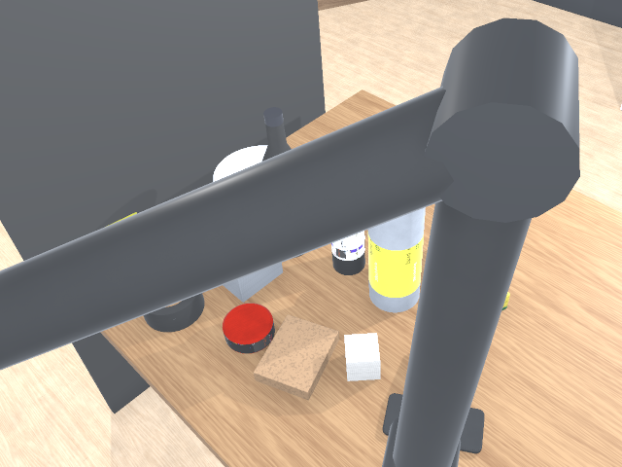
Order the spot at pixel (x=570, y=51) and the can at (x=249, y=328) by distance to the camera: which is closest?
spot at pixel (x=570, y=51)
Looking at this photo, is the spot at pixel (x=8, y=308) farther from the camera than the block at (x=362, y=357)? Reply YES or NO.
NO.
how far apart the box at (x=296, y=356) and the spot at pixel (x=276, y=343)
[cm] Roughly is fine. Number only.
4
For this image, determine the depth of the spot at pixel (x=239, y=293). [cm] Roughly is fine. Number only.
112
Tell me the distance between the camera and the box at (x=296, y=356). [cm] Roughly is fine. Number only.
102
So is the spot at pixel (x=566, y=212) further from the camera than 200 cm, would you say? Reply YES or NO.
NO.
